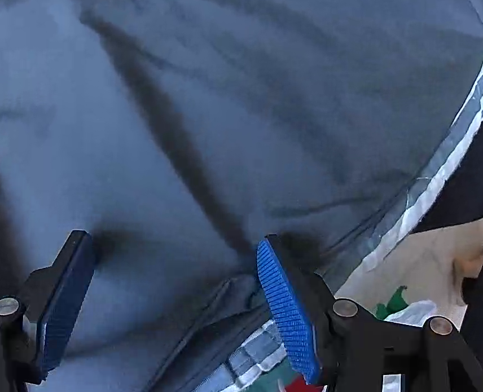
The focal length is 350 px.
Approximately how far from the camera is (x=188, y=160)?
4.97 inches

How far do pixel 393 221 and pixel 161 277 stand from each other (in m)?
0.100

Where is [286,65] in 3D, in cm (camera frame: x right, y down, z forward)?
(2.1, -5.6, 14.3)

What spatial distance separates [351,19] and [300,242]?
114mm

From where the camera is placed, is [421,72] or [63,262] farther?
[421,72]

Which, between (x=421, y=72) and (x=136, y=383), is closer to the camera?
(x=136, y=383)

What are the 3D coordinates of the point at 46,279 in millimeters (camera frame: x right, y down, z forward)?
(-49, 23, 78)

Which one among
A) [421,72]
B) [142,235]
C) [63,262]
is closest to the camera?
[63,262]

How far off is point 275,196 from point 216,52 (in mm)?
64

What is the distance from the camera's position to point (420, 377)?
64 mm

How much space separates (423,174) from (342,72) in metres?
0.063

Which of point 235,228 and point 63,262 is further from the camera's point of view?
point 235,228

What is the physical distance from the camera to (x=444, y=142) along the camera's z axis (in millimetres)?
157

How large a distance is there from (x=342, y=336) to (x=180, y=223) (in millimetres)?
71

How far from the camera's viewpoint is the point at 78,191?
0.378ft

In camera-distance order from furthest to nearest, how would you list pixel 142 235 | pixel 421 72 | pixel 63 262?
1. pixel 421 72
2. pixel 142 235
3. pixel 63 262

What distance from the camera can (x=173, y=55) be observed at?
131mm

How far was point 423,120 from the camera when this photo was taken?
157 millimetres

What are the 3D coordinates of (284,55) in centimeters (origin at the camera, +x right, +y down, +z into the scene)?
(2.1, -6.1, 14.4)

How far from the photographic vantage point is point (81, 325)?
110 mm

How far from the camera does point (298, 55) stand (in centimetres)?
14.5

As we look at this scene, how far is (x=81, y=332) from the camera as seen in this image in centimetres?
11.0

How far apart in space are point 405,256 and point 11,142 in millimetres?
805
